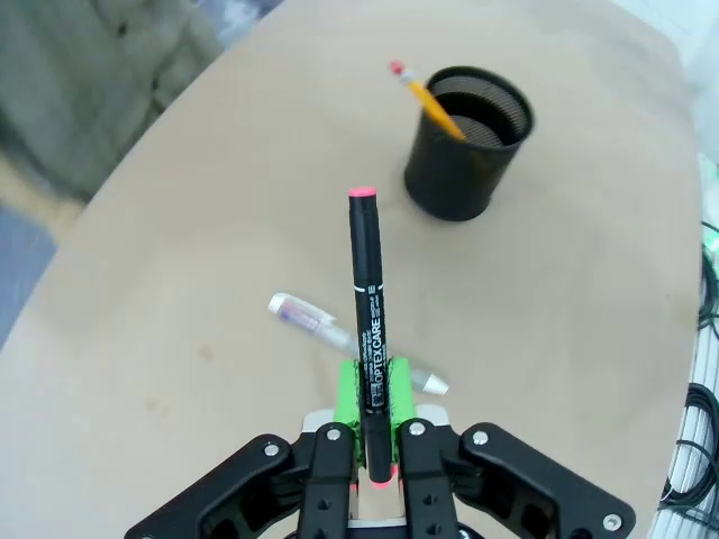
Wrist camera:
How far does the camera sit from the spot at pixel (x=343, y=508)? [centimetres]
7.6 cm
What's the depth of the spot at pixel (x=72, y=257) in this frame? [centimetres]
30.3 cm
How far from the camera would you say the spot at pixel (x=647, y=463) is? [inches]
10.2 in
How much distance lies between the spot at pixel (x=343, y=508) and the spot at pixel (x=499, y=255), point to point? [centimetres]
28.0 cm
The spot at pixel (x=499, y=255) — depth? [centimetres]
32.2 cm
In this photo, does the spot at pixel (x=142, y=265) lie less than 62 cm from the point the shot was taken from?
yes
